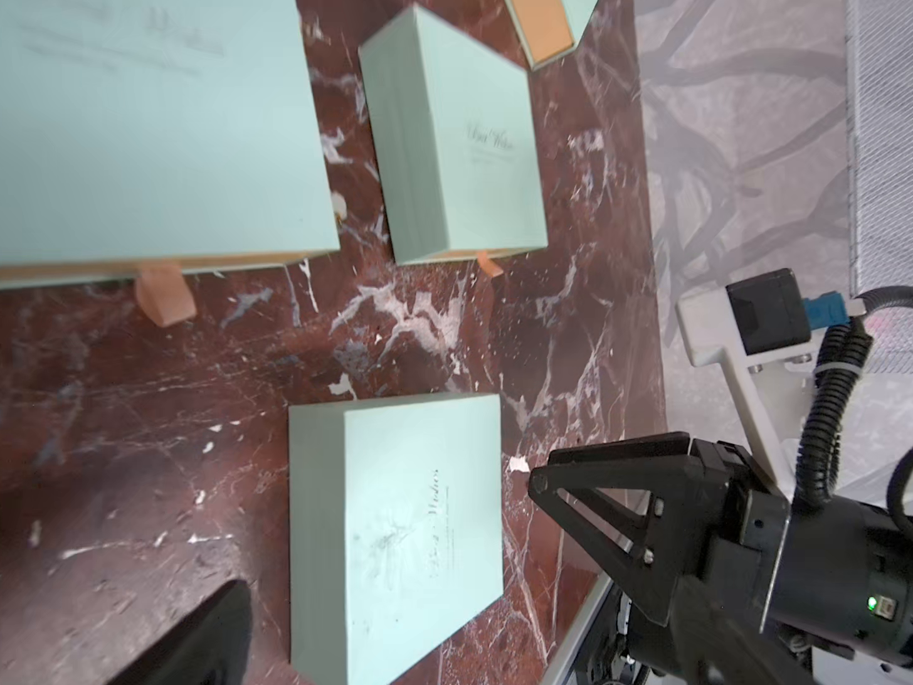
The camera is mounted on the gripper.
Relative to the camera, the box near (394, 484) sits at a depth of 0.153m.
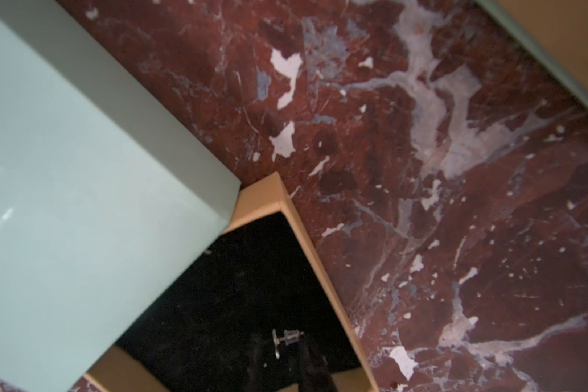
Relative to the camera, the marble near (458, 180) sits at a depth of 0.101m.
